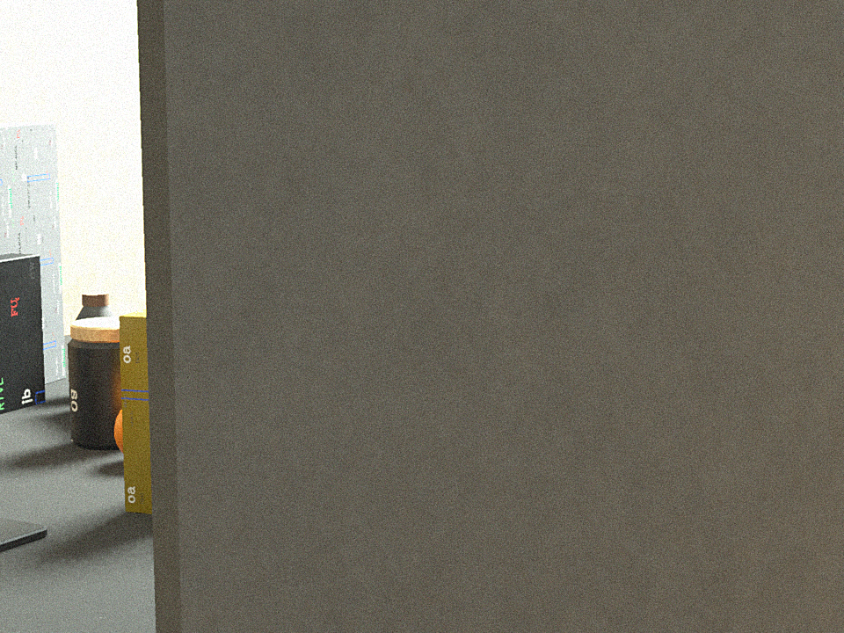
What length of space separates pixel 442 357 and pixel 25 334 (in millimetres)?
951

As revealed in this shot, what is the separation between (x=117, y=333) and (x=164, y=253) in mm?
816

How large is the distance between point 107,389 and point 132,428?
24.9cm

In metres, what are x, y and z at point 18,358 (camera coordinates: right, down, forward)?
(-0.429, 0.044, 1.987)

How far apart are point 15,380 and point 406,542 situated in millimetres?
949

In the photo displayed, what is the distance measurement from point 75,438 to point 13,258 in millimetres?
278

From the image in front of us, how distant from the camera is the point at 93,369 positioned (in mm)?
1766

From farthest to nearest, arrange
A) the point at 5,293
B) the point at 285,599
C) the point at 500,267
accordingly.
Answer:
the point at 5,293
the point at 500,267
the point at 285,599

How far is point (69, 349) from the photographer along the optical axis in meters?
1.785

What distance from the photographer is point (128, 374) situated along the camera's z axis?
1.521 meters

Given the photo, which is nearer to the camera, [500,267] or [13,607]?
[500,267]

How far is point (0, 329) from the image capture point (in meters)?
1.958

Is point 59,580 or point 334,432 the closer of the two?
point 334,432

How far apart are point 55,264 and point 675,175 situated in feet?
3.298

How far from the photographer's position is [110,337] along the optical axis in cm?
176.4

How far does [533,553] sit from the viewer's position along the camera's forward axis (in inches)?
49.05

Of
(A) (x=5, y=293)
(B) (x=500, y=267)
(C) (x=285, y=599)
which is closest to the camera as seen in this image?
(C) (x=285, y=599)

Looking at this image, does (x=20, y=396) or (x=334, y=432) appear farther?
(x=20, y=396)

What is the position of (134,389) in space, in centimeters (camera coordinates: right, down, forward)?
(-23.5, 6.0, 152.1)

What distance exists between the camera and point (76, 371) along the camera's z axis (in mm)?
1775

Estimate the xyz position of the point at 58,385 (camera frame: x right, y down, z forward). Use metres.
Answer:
(-0.416, 0.079, 2.137)

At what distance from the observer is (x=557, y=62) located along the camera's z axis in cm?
122.3

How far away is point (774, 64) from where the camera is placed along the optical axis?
1455 millimetres
